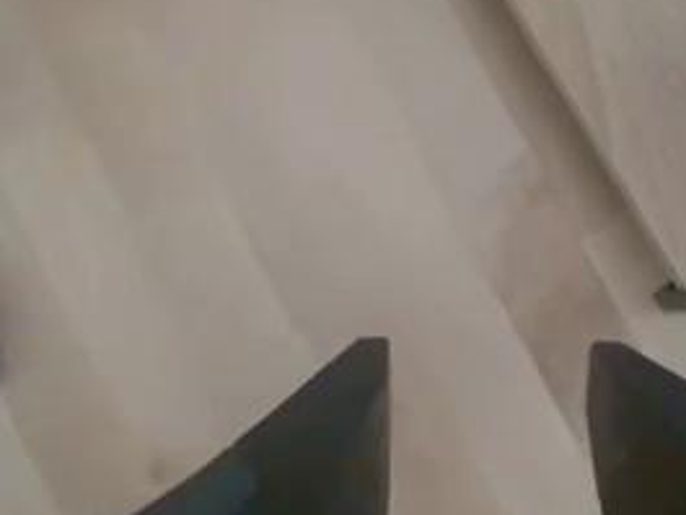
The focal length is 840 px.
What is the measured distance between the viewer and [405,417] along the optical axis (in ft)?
1.311

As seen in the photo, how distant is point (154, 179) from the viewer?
0.419 m

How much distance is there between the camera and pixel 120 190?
420 mm

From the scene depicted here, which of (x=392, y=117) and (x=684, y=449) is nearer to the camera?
(x=684, y=449)

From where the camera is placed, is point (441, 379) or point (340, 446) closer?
point (340, 446)

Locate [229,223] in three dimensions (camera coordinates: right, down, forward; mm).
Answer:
(-54, -16, 414)

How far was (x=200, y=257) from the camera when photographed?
16.30 inches

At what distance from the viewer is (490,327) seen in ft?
1.311

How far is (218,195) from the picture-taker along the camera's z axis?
0.416 m

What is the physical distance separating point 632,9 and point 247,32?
0.608 ft

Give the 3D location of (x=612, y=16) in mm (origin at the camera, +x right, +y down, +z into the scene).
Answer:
(120, -107, 362)

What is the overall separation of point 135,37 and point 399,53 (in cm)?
13.2

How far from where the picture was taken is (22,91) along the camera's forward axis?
1.404ft

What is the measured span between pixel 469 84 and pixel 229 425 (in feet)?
0.667

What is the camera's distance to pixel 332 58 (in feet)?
1.365

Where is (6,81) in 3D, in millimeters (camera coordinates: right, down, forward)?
(-166, -87, 429)

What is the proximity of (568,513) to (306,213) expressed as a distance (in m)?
0.191

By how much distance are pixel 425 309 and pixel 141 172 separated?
0.509 ft

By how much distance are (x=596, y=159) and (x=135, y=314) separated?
237mm

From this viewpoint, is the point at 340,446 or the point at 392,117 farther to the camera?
the point at 392,117

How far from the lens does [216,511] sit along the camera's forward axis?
0.216ft
